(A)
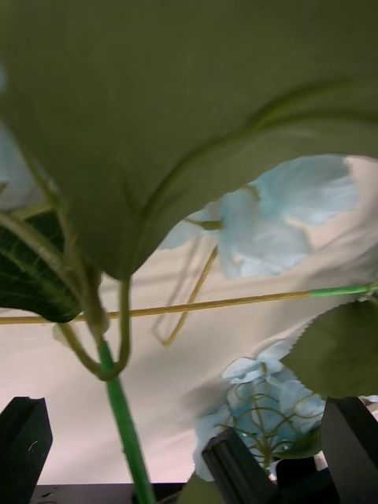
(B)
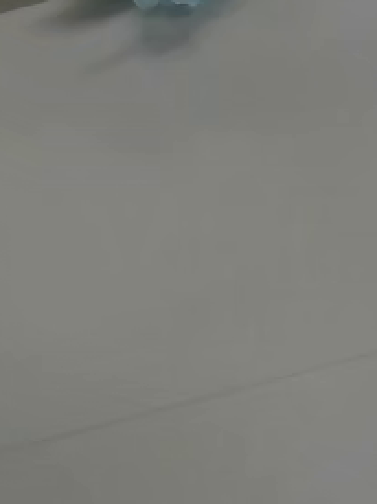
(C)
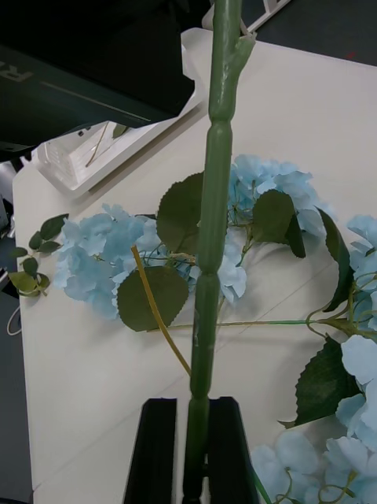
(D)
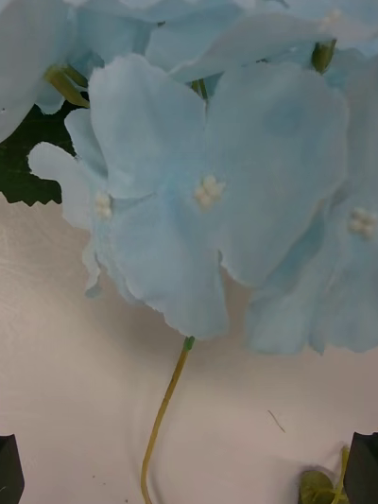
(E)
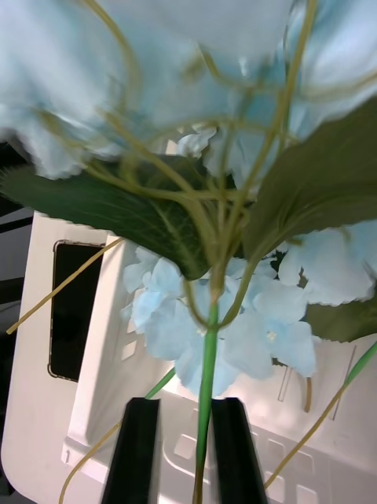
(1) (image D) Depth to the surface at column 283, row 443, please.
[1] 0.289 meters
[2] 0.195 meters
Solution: [2] 0.195 meters
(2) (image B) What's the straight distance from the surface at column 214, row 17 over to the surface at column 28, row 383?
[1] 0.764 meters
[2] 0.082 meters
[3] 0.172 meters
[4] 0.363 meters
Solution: [4] 0.363 meters
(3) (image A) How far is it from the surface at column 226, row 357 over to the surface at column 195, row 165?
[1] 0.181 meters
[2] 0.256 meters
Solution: [1] 0.181 meters
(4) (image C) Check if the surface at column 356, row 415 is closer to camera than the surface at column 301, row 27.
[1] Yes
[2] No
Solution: [1] Yes
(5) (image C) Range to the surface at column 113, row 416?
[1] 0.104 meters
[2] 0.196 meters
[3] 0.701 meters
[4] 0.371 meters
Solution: [4] 0.371 meters
